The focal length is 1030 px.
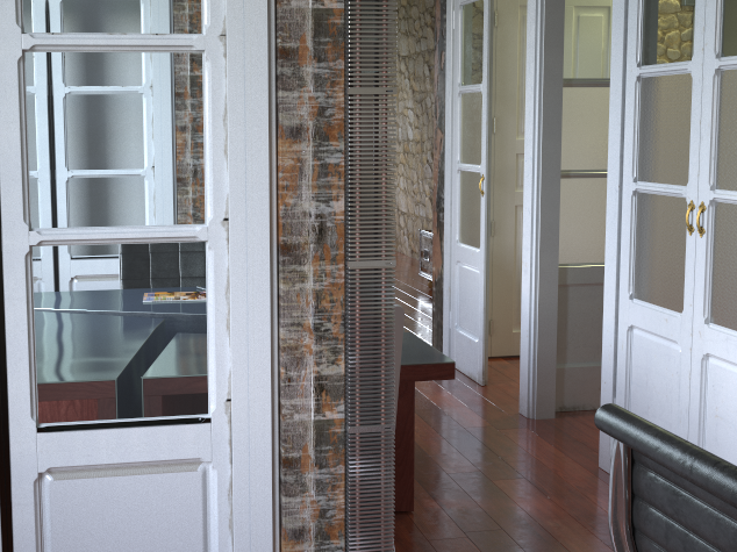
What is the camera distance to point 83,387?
91.8 inches

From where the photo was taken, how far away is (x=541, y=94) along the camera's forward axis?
481cm

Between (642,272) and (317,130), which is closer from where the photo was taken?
(317,130)

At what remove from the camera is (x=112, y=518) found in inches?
94.1

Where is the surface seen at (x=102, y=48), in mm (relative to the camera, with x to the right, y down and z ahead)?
(-588, -505, 2230)

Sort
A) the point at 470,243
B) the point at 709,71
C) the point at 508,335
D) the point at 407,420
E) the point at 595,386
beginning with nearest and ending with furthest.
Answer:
the point at 709,71 < the point at 407,420 < the point at 595,386 < the point at 470,243 < the point at 508,335

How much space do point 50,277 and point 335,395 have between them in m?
0.72

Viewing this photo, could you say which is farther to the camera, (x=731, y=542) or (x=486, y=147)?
(x=486, y=147)

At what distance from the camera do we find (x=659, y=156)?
3.85 meters

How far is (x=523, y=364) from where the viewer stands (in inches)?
199

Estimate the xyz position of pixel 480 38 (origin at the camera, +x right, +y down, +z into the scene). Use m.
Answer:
(0.59, -1.26, 5.50)

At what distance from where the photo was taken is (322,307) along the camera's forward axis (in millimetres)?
2412

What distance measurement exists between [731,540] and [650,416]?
9.22 feet

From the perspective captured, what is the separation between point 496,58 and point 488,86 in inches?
27.3

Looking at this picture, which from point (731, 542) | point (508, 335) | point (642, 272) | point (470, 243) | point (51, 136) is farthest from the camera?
point (508, 335)

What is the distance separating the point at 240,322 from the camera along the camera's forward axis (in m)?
2.38

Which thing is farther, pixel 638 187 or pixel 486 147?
pixel 486 147

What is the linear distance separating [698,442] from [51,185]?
96.3 inches

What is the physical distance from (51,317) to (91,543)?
0.54 metres

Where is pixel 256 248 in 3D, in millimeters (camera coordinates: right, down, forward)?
(-259, -64, 2362)

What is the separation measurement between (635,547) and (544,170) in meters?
3.51

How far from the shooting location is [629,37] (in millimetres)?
3992

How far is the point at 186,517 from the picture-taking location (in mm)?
2435
